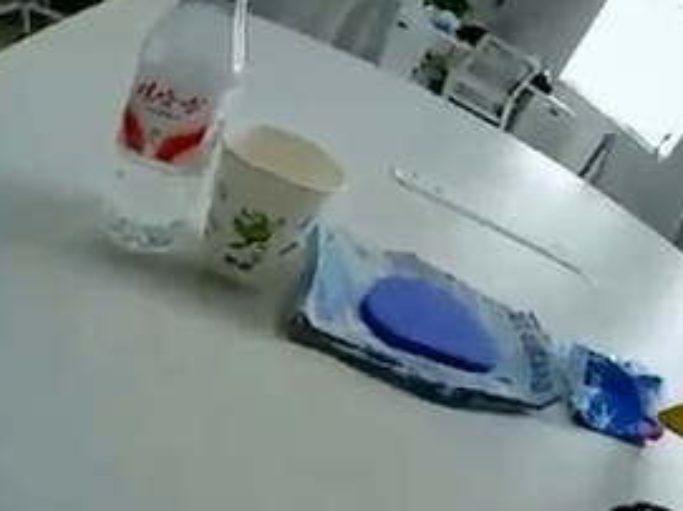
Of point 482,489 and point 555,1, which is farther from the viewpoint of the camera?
point 555,1

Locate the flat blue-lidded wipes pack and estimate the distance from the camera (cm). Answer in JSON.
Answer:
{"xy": [417, 325], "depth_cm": 34.7}

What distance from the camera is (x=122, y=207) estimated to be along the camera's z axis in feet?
0.91

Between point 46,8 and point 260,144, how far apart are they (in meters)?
2.90

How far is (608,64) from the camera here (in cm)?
372.2

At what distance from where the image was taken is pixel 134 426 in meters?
0.21

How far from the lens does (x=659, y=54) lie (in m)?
3.25

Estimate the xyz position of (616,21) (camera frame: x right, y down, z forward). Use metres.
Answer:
(2.292, -2.034, 3.745)

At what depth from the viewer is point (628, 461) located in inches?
14.44

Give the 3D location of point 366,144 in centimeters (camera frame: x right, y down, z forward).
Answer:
(3.0, -13.3, 62.7)

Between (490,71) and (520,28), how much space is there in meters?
2.15

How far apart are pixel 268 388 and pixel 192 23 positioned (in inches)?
7.32

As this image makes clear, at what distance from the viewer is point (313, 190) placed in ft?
0.91

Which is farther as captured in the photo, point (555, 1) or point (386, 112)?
point (555, 1)

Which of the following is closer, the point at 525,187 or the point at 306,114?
the point at 306,114

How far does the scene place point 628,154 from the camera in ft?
5.10

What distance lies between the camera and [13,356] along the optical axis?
20.2 cm

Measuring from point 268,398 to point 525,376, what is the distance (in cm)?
20.2
